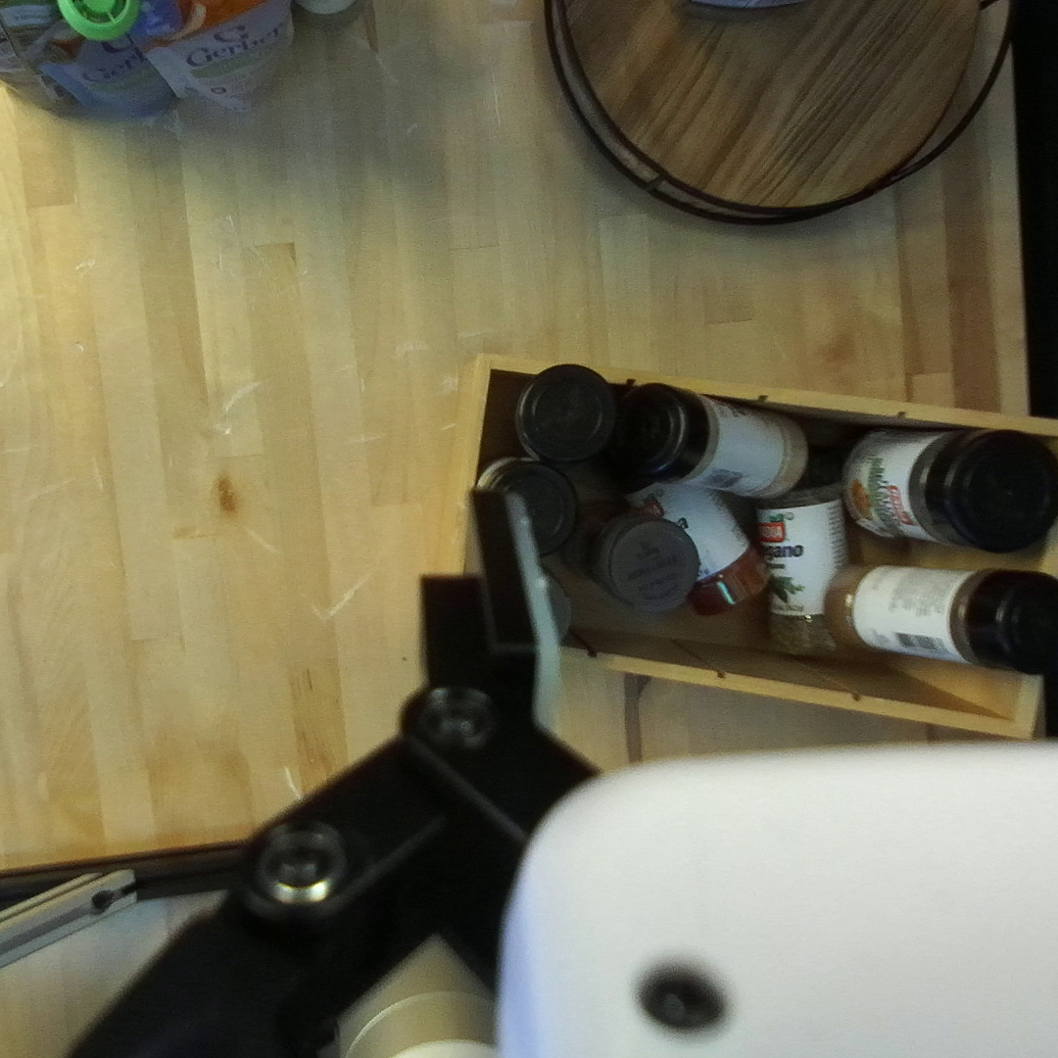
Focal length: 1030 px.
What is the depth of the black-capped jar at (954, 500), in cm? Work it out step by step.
Physical size: about 5.2 cm
Endpoints: (954, 430), (954, 545)
Size in the image = 545 - 430 = 115 px
Distance from the camera = focal length * physical size / size in the image = 1030 * 5.2 / 115 = 46.6 cm
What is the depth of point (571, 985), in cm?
7.4
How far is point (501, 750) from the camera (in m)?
0.109
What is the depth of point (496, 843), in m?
0.105
